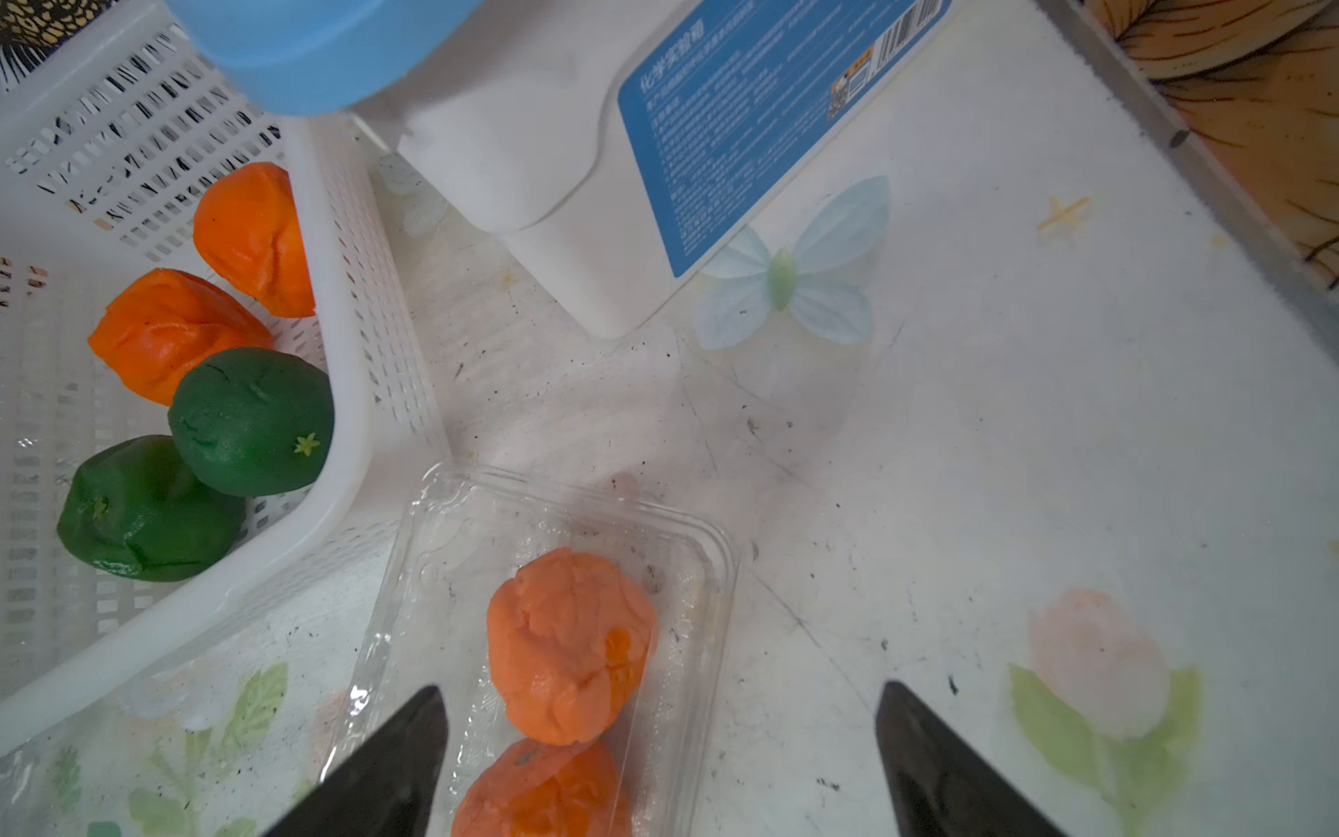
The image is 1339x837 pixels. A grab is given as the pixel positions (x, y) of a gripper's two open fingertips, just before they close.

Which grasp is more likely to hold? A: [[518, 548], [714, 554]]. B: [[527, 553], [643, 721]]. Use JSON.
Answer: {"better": "B", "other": "slips"}

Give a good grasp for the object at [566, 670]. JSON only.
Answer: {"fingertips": [[482, 661], [683, 603]]}

